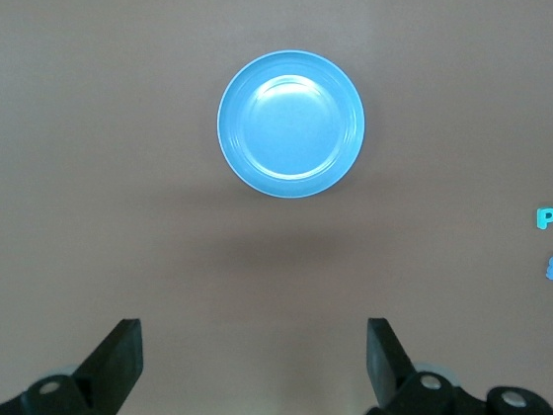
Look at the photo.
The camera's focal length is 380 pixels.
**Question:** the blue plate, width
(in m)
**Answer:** Around 0.20 metres.

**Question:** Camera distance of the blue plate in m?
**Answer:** Around 0.53 metres.

